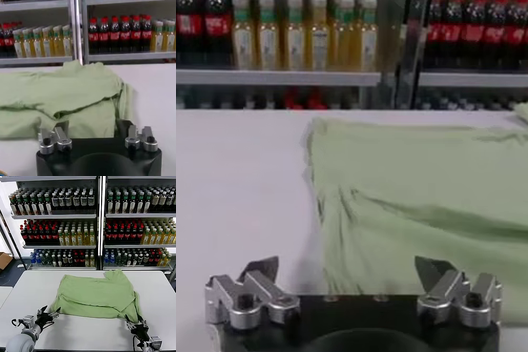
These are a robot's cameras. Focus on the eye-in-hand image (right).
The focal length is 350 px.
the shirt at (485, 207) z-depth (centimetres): 35.0
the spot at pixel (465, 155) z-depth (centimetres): 44.8
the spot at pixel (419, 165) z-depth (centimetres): 41.4
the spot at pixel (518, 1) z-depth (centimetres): 109.4
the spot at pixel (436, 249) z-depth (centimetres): 29.2
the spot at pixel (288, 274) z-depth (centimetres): 25.2
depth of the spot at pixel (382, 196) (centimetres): 34.8
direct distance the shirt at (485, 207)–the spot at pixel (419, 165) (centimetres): 9.3
